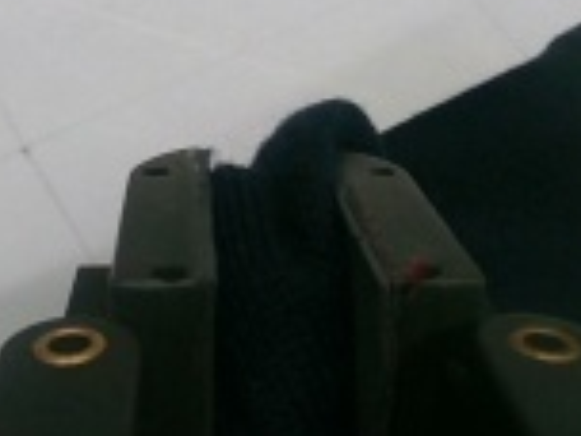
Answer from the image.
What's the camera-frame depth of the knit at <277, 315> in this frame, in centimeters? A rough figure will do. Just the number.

10

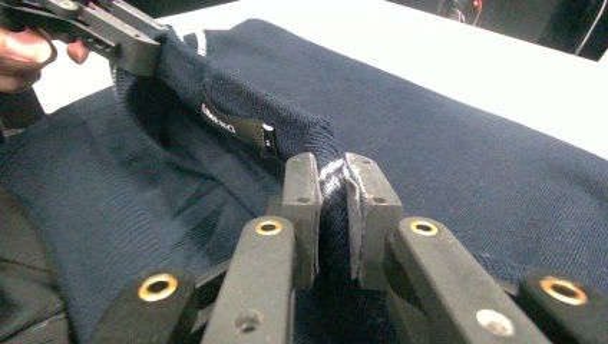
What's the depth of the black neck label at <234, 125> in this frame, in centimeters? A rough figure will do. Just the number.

16

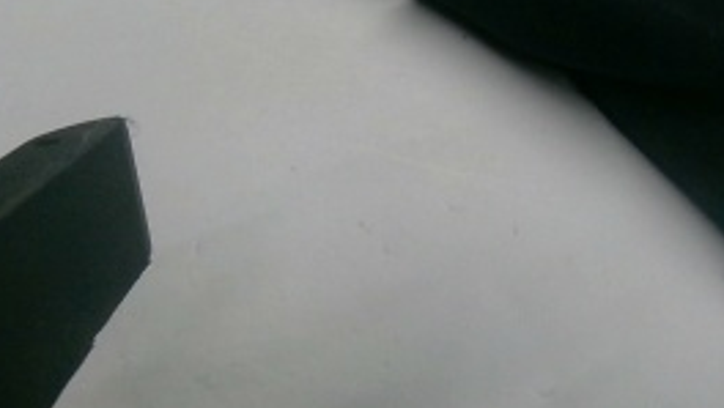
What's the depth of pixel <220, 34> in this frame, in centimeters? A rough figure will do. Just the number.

20

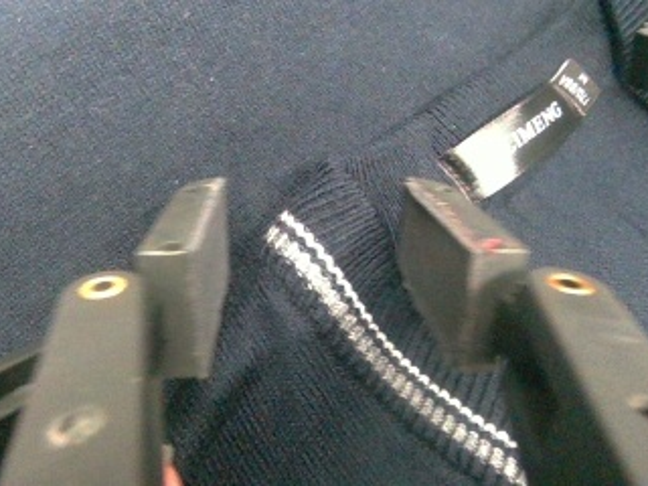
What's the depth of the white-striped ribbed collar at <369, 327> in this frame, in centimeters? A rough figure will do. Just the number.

10

